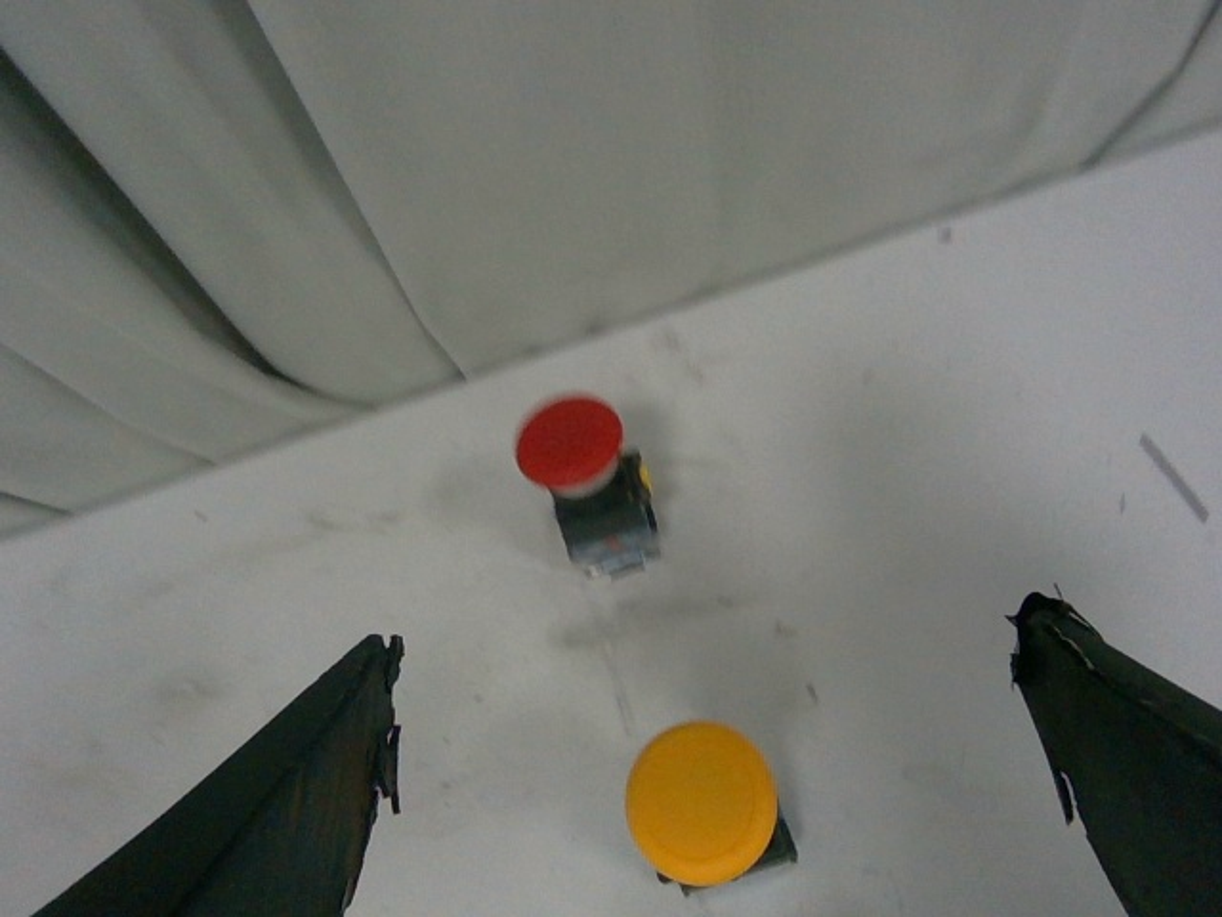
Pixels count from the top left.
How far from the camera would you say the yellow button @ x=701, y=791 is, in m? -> around 0.189 m
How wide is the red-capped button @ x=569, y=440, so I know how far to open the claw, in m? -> around 0.036 m
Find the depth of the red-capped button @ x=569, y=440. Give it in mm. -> around 262 mm
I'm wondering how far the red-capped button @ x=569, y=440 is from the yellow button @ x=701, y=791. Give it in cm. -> around 12.1 cm
